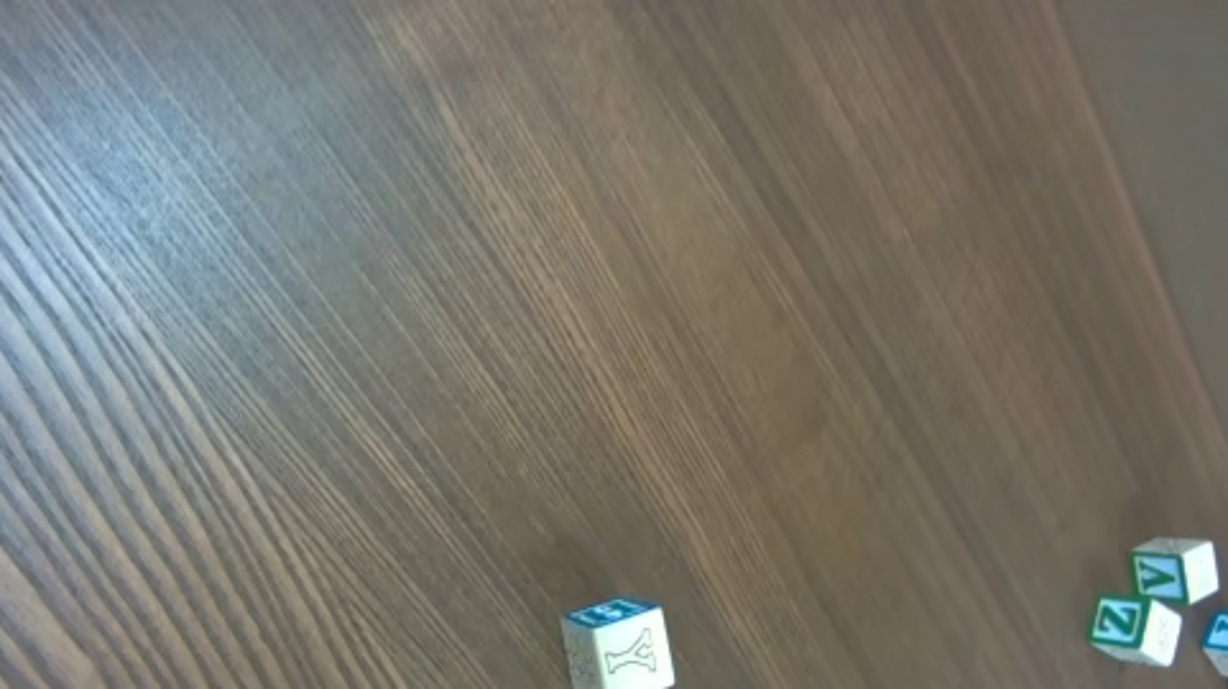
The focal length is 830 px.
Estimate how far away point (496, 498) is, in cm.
31.1
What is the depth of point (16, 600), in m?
0.245
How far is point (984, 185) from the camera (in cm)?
43.4
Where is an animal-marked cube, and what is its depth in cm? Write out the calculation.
Pixel: (621, 664)
Opposite edges: (570, 661), (668, 642)
Apparent size = sqrt((668 - 570)**2 + (661 - 642)**2) = 100 px
Physical size ~ 3.7 cm
Depth = focal length * physical size / apparent size = 830 * 3.7 / 100 = 30.7 cm
